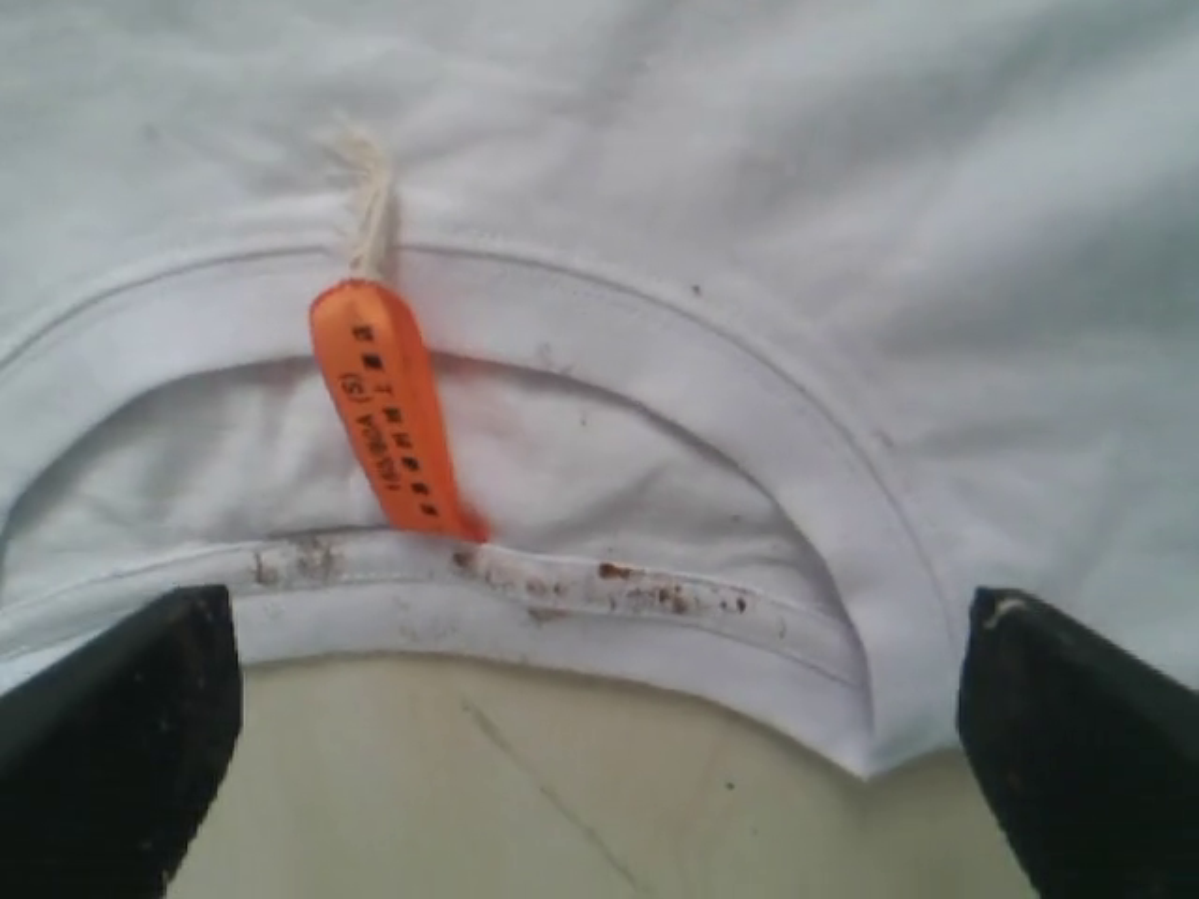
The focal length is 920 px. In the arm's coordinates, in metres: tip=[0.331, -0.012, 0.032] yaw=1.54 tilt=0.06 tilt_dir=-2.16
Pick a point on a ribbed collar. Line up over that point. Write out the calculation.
Ribbed collar: at (621, 620)
Spot straight below the gripper: (617, 510)
Offset right in the picture ≈ 0.001 m
Offset up in the picture ≈ -0.023 m
Picture right, in the arm's axes = (cos(yaw), sin(yaw)) = (cos(1.54), sin(1.54)) = (0.031, 1.000)
Picture up, in the arm's axes = (-sin(yaw), cos(yaw)) = (-1.000, 0.031)
Move = offset right × picture right + offset up × picture up = 0.001 × (0.031, 1.000) + (-0.023) × (-1.000, 0.031) = (0.023, 0.000) m
New position = tip + move = (0.331, -0.012) + (0.023, 0.000) = (0.354, -0.012) m
Distance to move = √(0.023² + 0.000²) = 0.023 m
Lined up before moving (within 0.02 m)? 0.023 ≥ 0.02, so no
